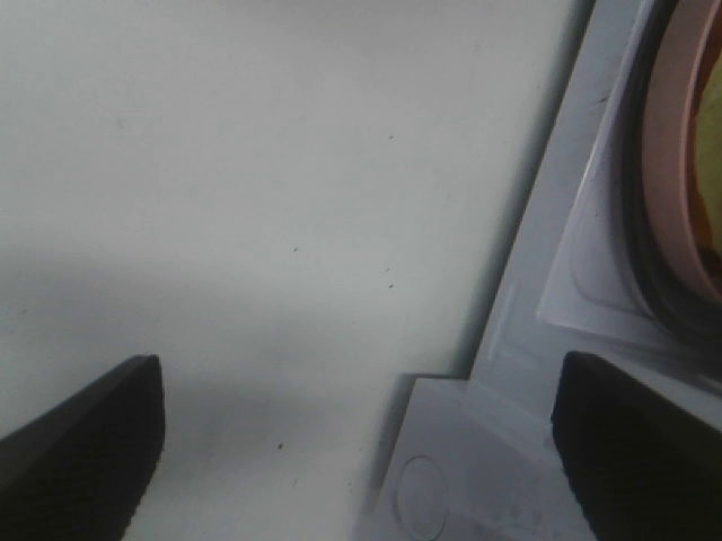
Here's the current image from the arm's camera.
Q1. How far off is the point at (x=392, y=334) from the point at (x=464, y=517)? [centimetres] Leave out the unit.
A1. 9.0

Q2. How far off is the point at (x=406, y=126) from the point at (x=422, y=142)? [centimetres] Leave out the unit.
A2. 1.2

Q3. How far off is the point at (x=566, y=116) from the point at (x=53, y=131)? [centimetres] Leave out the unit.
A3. 23.1

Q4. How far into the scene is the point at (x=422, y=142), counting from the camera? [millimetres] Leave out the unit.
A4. 275

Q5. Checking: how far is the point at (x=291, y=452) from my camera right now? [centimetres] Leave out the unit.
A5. 27.3

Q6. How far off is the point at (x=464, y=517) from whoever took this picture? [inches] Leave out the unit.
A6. 9.4

